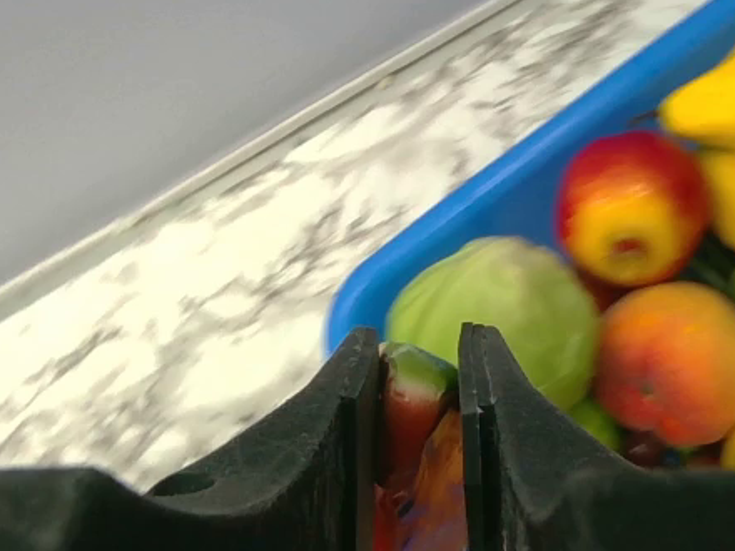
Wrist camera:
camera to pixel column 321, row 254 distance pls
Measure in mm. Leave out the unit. 545
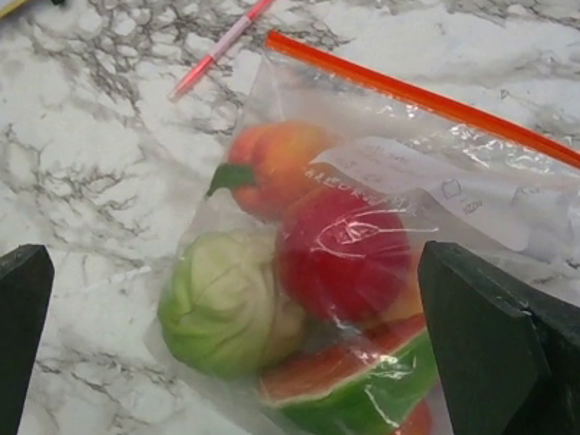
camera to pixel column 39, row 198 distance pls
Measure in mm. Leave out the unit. 540
